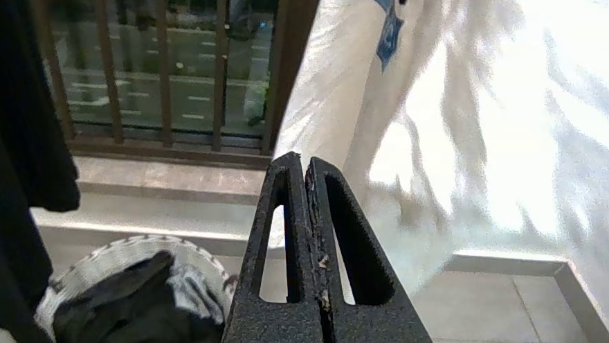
distance from camera to the laundry basket near [111, 258] in cm?
Answer:
roughly 87.6 centimeters
The dark crumpled garment near [124, 341]: more than 57 centimeters from the lens or not?
Answer:
yes
Tell me by how much pixel [553, 274] is farther from the camera than pixel [105, 322]. Report lengths in cm.
Answer:
roughly 60.7 centimeters
Depth of pixel [214, 71] from the viewer in cm?
Answer:
roughly 105.6 centimeters
Depth to pixel [92, 157], please. Report lengths in cm.
Answer:
roughly 116.3 centimeters
